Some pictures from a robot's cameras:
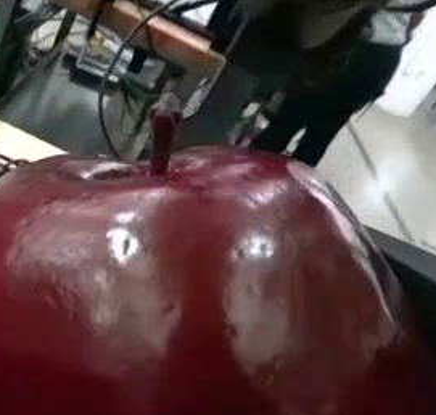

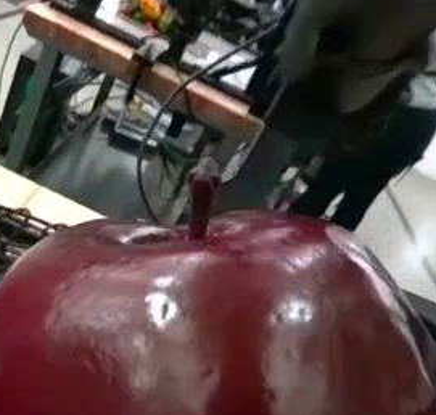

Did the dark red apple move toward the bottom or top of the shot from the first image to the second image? bottom
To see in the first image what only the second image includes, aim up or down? up
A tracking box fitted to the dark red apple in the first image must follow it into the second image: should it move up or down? down
